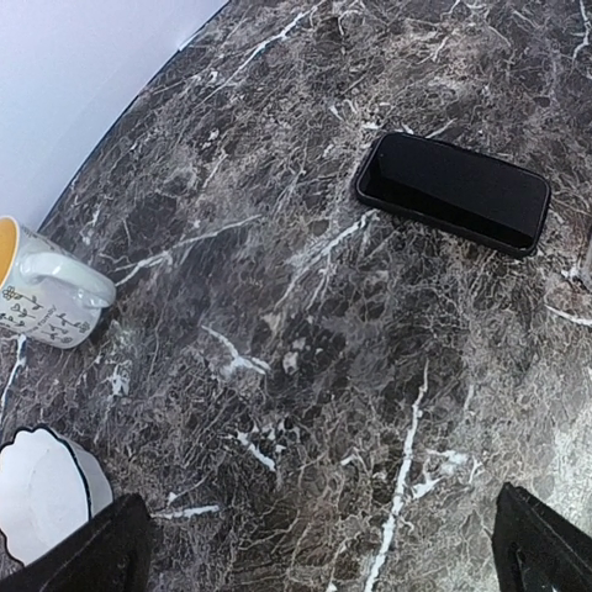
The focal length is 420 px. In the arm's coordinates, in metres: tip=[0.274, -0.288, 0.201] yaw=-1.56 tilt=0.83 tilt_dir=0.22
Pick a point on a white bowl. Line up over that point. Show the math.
White bowl: pixel (49, 486)
Going straight down, the gripper lands at: (385, 483)
Gap right in the picture ≈ -0.298 m
Gap up in the picture ≈ -0.023 m
Picture right, in the arm's axes = (cos(yaw), sin(yaw)) = (cos(-1.56), sin(-1.56)) = (0.011, -1.000)
Picture up, in the arm's axes = (-sin(yaw), cos(yaw)) = (1.000, 0.011)
Move = gap right × picture right + gap up × picture up = -0.298 × (0.011, -1.000) + (-0.023) × (1.000, 0.011) = (-0.026, 0.298) m
Goal = tip + move = (0.274, -0.288) + (-0.026, 0.298) = (0.248, 0.010) m
Length of the move = √((-0.026)² + 0.298²) = 0.299 m
Lined up already (within 0.02 m)? 0.299 ≥ 0.02, so no
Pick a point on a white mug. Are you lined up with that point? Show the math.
White mug: pixel (22, 284)
Going straight down, the gripper lands at: (385, 483)
Gap right in the picture ≈ -0.251 m
Gap up in the picture ≈ 0.132 m
Picture right, in the arm's axes = (cos(yaw), sin(yaw)) = (cos(-1.56), sin(-1.56)) = (0.011, -1.000)
Picture up, in the arm's axes = (-sin(yaw), cos(yaw)) = (1.000, 0.011)
Move = gap right × picture right + gap up × picture up = -0.251 × (0.011, -1.000) + 0.132 × (1.000, 0.011) = (0.129, 0.252) m
Goal = tip + move = (0.274, -0.288) + (0.129, 0.252) = (0.403, -0.036) m
Length of the move = √(0.129² + 0.252²) = 0.283 m
Lined up (within 0.02 m)? 0.283 ≥ 0.02, so no
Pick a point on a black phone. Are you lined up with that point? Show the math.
Black phone: pixel (475, 196)
Going straight down, the gripper lands at: (385, 483)
Gap right in the picture ≈ 0.086 m
Gap up in the picture ≈ 0.201 m
Picture right, in the arm's axes = (cos(yaw), sin(yaw)) = (cos(-1.56), sin(-1.56)) = (0.011, -1.000)
Picture up, in the arm's axes = (-sin(yaw), cos(yaw)) = (1.000, 0.011)
Move = gap right × picture right + gap up × picture up = 0.086 × (0.011, -1.000) + 0.201 × (1.000, 0.011) = (0.202, -0.084) m
Goal = tip + move = (0.274, -0.288) + (0.202, -0.084) = (0.476, -0.372) m
Length of the move = √(0.202² + (-0.084)²) = 0.219 m
Lined up (within 0.02 m)? 0.219 ≥ 0.02, so no
